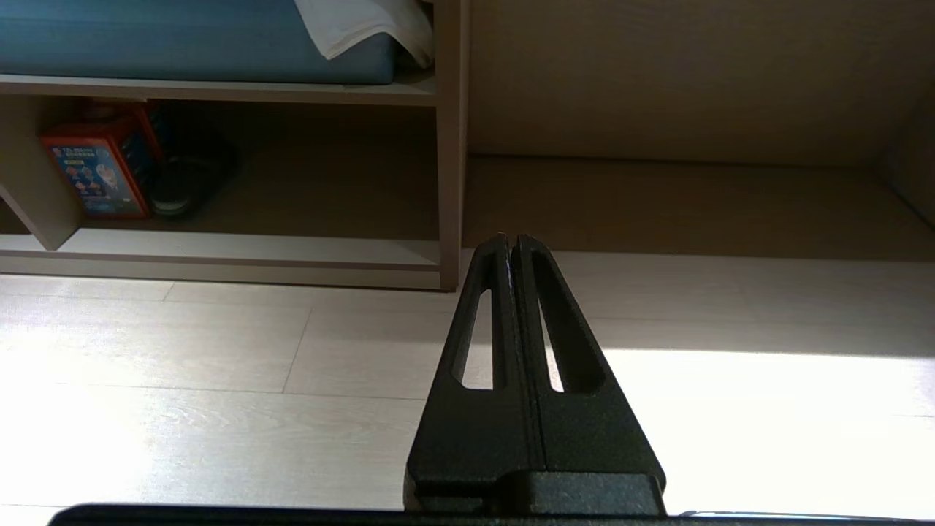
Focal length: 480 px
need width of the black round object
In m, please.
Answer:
0.120
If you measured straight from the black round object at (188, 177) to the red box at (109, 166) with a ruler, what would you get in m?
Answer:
0.139
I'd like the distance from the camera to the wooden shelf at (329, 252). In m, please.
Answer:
0.957
